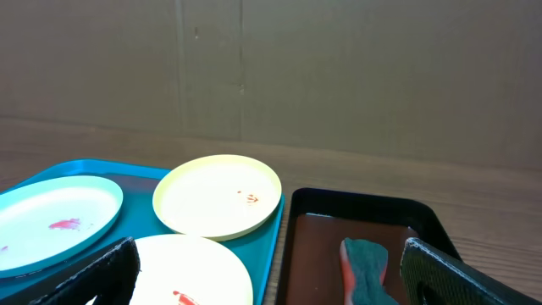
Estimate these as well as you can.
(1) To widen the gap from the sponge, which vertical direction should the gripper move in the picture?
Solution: up
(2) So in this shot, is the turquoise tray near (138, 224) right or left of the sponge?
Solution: left
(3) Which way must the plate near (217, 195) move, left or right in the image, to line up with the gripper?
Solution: right
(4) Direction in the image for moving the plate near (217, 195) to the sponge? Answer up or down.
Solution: down
